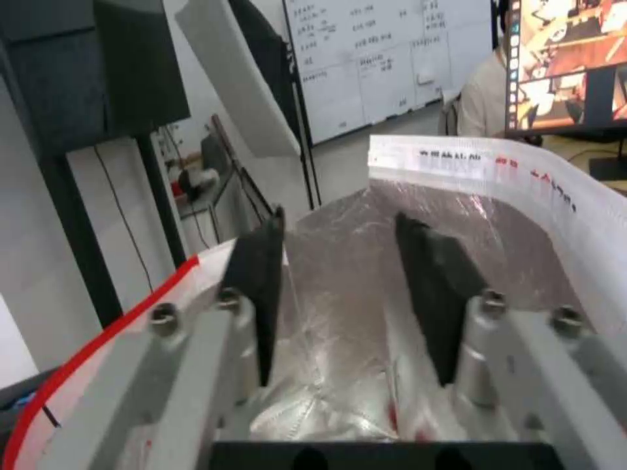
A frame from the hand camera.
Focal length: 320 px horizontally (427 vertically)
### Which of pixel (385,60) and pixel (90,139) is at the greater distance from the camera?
pixel (385,60)

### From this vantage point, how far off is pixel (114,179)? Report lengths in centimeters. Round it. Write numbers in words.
one hundred ten centimetres

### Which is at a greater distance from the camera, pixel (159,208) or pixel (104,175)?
pixel (159,208)

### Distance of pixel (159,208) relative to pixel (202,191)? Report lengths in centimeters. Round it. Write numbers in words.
seventy-eight centimetres

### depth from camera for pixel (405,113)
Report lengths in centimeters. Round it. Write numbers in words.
two hundred seventy-eight centimetres

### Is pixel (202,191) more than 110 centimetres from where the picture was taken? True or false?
true

